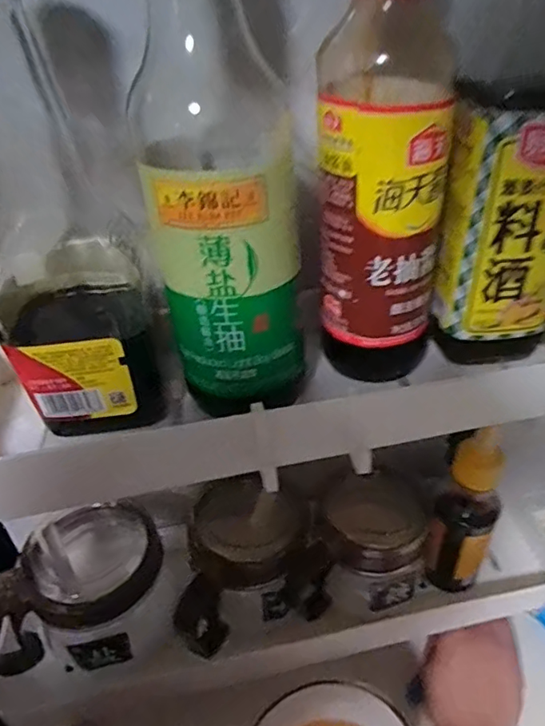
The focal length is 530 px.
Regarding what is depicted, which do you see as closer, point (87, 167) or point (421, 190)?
point (421, 190)

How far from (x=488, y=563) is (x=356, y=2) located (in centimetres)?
39.7

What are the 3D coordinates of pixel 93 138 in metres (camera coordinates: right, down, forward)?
(-0.086, -0.110, 0.271)

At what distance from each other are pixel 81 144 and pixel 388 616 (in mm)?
337

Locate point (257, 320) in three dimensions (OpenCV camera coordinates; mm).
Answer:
(-6, -19, 247)

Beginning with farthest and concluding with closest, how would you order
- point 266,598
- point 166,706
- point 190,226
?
point 166,706 → point 266,598 → point 190,226

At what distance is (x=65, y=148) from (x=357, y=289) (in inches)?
6.06

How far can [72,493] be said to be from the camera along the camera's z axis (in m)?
0.253

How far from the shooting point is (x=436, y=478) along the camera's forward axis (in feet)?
1.268

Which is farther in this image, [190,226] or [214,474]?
[214,474]

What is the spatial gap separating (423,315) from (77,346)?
6.80 inches

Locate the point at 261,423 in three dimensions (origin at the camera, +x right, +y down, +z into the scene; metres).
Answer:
(-0.004, 0.028, 0.248)

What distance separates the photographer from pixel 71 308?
333 mm

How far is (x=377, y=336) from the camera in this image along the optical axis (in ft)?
0.925

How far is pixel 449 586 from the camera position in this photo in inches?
15.12

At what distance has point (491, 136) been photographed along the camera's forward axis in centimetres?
23.0

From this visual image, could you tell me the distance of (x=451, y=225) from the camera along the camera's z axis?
270mm

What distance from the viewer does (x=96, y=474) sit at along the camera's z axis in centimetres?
25.0

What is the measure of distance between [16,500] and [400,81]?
26.7 cm

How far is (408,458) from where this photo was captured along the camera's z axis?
1.259ft

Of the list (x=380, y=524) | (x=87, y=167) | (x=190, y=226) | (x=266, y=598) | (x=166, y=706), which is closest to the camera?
(x=190, y=226)

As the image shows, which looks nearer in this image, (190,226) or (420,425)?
(190,226)

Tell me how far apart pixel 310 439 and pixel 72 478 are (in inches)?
4.25
